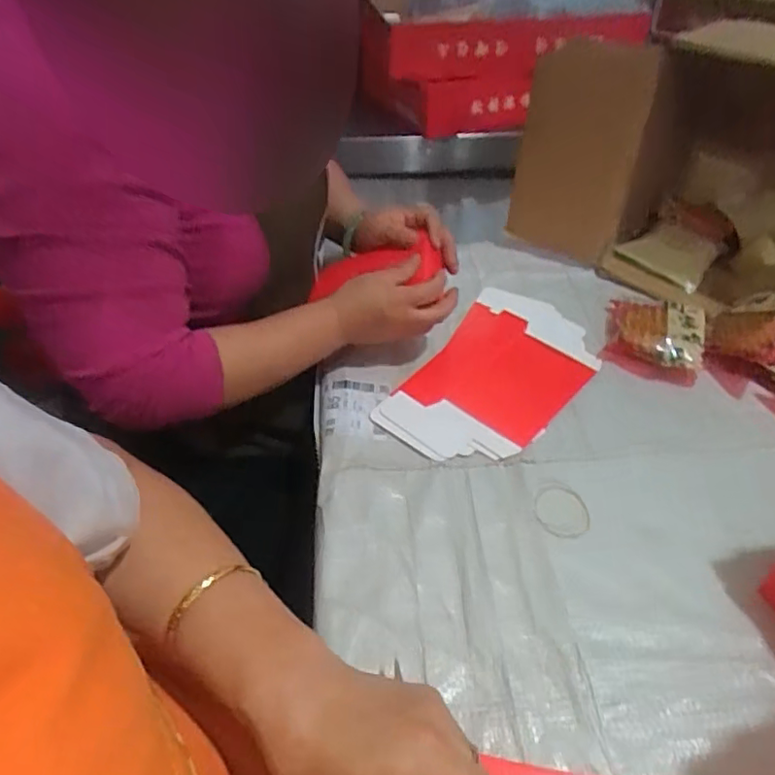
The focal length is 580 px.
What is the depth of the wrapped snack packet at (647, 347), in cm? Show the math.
Edges: (602, 349), (704, 349)
Physical span ≈ 11.9 cm
Span in the image = 704 - 602 = 102 px
Distance = focal length × physical span / span in the image = 580 × 11.9 / 102 = 67.7 cm
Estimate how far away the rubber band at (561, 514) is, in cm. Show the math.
Edges: (534, 512), (588, 512)
Physical span ≈ 4.9 cm
Span in the image = 588 - 534 = 54 px
Distance = focal length × physical span / span in the image = 580 × 4.9 / 54 = 52.6 cm
